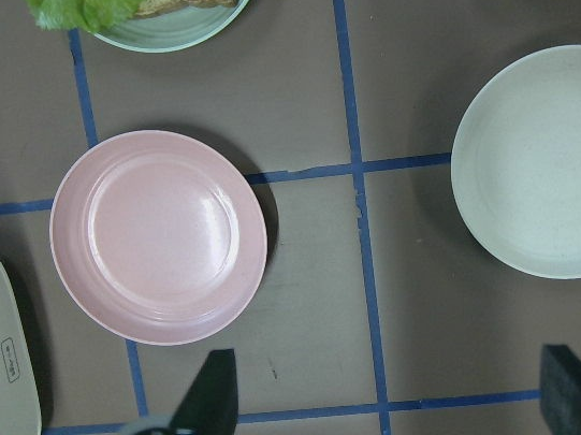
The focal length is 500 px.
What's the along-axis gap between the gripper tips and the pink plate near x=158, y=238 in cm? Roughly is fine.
Still 32 cm.
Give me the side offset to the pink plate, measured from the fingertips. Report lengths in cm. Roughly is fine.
19 cm left, roughly.
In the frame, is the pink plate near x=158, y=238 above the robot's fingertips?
Yes.
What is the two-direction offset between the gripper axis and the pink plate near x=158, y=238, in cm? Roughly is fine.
It's 19 cm left and 3 cm down.
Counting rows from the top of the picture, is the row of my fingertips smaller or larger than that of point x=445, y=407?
The row number is smaller for the fingertips.
